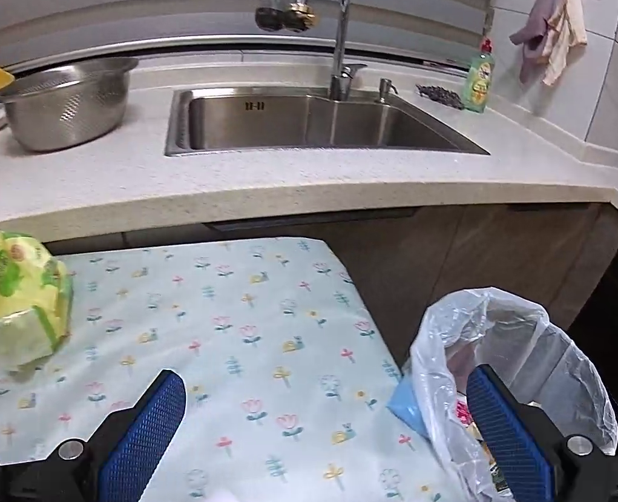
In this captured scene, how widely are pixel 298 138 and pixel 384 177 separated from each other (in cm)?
48.8

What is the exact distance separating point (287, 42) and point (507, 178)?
0.669 meters

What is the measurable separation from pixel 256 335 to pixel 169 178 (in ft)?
0.735

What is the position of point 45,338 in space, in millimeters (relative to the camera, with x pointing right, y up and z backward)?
(-235, -75, -264)

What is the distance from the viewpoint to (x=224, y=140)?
0.855 metres

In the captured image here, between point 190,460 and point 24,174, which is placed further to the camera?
point 24,174

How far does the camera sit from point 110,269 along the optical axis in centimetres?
38.7

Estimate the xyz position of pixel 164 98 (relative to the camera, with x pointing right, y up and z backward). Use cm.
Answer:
(-31.9, 33.6, -72.9)

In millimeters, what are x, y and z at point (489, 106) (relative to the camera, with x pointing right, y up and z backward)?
(583, 477, -1049)

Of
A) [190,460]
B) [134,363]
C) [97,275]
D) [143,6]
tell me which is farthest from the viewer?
[143,6]

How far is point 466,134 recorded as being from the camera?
2.411ft

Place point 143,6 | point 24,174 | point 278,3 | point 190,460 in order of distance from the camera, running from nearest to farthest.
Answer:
point 190,460, point 24,174, point 278,3, point 143,6

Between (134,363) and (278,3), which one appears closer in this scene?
(134,363)

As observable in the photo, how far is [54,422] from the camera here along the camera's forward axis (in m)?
0.230

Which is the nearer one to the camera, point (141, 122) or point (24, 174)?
point (24, 174)

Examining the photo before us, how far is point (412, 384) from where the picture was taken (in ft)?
0.940

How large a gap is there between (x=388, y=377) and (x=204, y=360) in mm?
161

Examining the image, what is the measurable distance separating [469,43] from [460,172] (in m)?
0.796

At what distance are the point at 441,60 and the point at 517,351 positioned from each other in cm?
99.5

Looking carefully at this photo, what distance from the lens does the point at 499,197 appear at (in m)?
0.558

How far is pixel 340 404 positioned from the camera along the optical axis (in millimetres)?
282

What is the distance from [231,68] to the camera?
2.744 feet

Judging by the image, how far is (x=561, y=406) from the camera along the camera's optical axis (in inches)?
13.79
